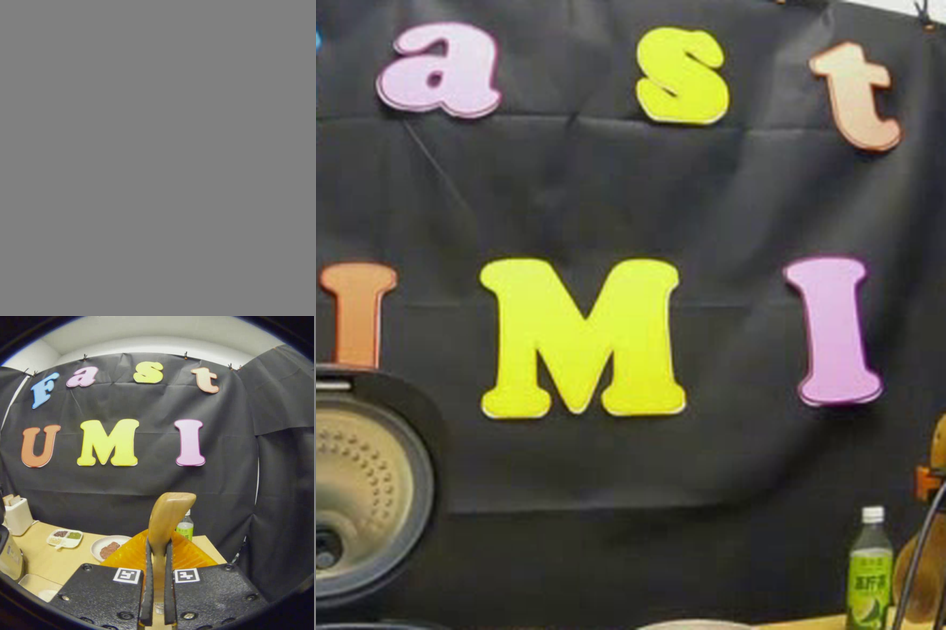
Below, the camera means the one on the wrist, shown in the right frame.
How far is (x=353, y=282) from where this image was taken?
103.7 centimetres

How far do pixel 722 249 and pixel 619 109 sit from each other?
0.342 meters

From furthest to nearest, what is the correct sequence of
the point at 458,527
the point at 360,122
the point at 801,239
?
the point at 801,239
the point at 360,122
the point at 458,527

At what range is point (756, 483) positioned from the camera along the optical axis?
111.4cm

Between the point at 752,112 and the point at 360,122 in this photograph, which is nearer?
the point at 360,122

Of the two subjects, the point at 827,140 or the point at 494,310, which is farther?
the point at 827,140

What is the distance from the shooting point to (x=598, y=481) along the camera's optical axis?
3.537 feet

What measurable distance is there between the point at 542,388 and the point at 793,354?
0.442 metres

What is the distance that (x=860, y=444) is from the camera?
3.779 ft

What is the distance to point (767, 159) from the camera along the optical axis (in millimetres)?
1252

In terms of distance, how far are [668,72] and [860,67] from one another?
1.441 ft

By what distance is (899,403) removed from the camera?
1.170 meters

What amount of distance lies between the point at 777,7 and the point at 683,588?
4.358ft

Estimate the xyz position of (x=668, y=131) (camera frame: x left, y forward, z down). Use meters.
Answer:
(-0.081, 1.228, -0.385)

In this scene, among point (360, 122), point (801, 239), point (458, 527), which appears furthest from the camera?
point (801, 239)

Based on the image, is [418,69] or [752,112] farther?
[752,112]

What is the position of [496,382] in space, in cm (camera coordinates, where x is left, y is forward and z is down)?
(21.4, 107.4, 12.3)

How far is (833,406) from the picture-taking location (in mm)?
1161

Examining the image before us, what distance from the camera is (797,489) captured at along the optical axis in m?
1.131

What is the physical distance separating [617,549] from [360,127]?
93.0cm

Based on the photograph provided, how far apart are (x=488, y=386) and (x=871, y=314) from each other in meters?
0.697

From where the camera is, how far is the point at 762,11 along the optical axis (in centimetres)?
132.6

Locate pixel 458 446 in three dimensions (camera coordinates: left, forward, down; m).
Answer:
(0.269, 1.029, 0.236)
